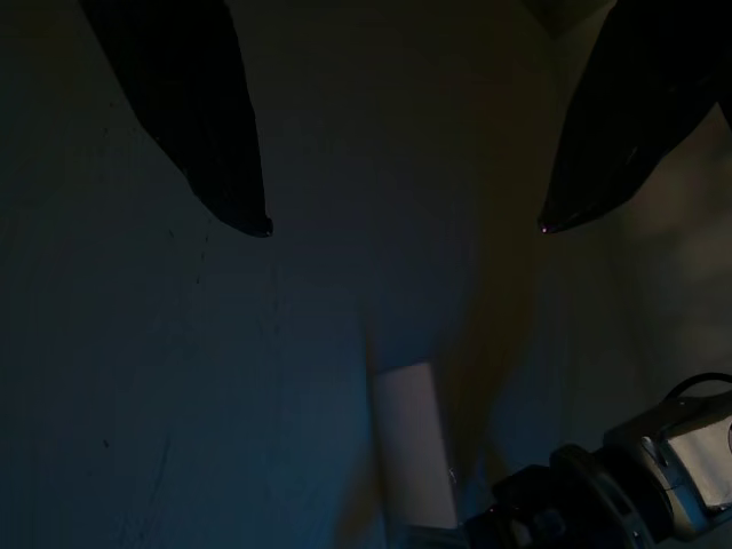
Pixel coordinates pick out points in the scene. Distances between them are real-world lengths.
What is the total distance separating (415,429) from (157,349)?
0.152 meters

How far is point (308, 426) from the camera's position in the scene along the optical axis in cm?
25.2

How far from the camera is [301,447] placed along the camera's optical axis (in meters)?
0.245

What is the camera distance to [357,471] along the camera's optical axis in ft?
0.881

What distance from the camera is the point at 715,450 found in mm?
231

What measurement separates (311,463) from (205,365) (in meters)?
0.082

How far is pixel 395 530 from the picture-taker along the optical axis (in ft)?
0.901

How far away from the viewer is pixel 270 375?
0.793ft

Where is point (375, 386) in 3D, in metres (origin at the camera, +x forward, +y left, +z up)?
(0.293, -0.007, -0.067)

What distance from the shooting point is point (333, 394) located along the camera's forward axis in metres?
0.269

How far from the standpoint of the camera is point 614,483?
23.3cm

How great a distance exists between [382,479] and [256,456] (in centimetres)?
9.2

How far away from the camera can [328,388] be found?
0.268 meters

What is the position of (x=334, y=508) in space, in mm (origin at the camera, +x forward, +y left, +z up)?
(251, 17, -126)

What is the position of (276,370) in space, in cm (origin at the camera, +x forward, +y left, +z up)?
(24.6, 4.8, -4.7)

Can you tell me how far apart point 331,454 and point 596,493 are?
14.1 cm

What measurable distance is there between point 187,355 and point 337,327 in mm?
97

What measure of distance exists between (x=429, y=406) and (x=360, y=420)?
44mm
